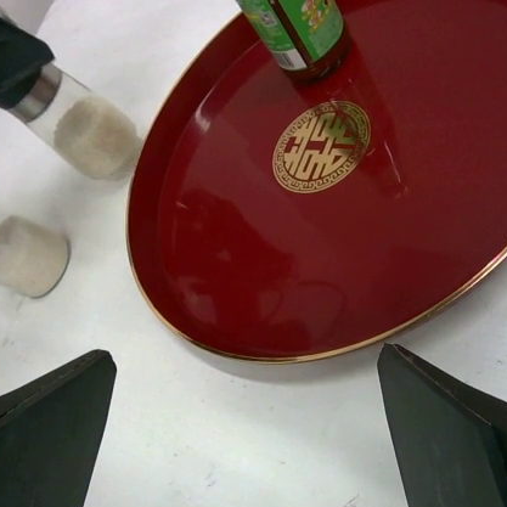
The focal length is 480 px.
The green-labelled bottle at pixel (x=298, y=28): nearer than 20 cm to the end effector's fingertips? Nope
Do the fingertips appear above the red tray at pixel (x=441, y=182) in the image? Nope
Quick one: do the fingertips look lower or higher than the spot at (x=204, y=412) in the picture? Higher
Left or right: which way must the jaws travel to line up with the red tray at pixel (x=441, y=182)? Right
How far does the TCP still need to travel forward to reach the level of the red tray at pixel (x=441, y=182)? 129 mm
